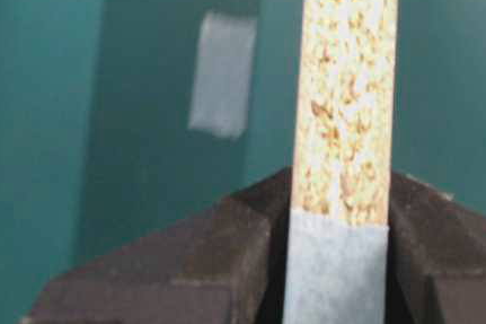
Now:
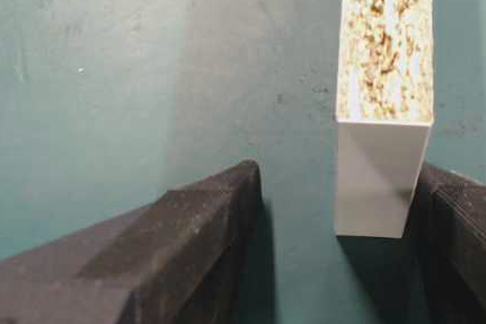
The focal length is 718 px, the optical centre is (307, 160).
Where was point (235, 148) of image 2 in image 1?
out of view
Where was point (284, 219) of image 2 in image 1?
out of view
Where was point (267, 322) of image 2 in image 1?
out of view
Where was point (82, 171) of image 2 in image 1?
out of view
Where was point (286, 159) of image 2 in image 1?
out of view
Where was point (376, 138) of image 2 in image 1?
out of view
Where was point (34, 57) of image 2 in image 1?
out of view
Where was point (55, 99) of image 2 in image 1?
out of view
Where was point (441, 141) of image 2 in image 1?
out of view
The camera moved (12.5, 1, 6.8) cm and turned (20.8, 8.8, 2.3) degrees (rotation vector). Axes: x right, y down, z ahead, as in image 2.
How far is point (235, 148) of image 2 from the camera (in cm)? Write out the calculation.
Same point in image 1: out of view, so can't triangulate
Depth ~ 16.8 cm
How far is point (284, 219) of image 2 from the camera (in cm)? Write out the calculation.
Same point in image 1: out of view, so can't triangulate
Depth ~ 16.0 cm
